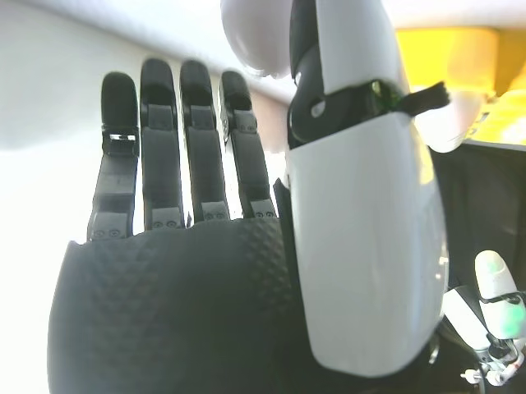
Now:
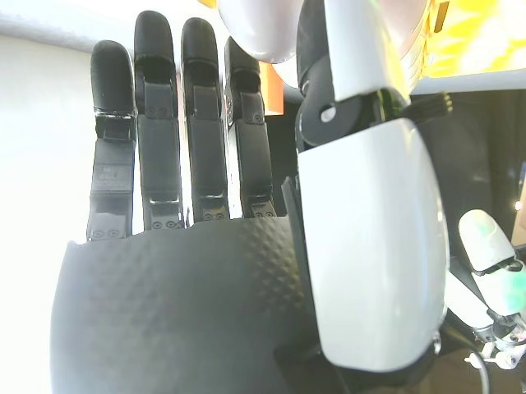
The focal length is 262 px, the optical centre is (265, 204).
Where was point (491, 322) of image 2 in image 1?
[489, 345]
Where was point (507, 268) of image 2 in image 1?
[508, 300]
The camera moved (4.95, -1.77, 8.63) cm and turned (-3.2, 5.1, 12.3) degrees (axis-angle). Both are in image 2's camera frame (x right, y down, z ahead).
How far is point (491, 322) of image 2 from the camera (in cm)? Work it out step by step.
Same point in image 1: (489, 345)
Lens distortion: too large to triangulate
Depth: about 23.3 cm
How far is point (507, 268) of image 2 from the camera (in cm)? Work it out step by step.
Same point in image 1: (508, 300)
Lens distortion: too large to triangulate
Depth: about 20.7 cm
